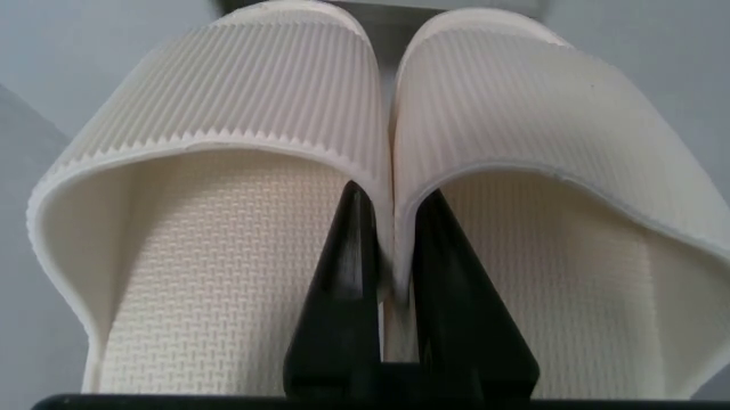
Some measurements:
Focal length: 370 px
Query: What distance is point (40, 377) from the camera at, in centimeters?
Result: Maybe 53.9 cm.
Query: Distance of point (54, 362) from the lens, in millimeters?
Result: Its depth is about 548 mm.
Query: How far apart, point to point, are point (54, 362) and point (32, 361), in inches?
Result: ~1.3 in
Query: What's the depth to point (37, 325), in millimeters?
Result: I'd say 568 mm.
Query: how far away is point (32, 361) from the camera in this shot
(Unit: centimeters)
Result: About 54.8 cm.
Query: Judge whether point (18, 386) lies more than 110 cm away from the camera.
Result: No
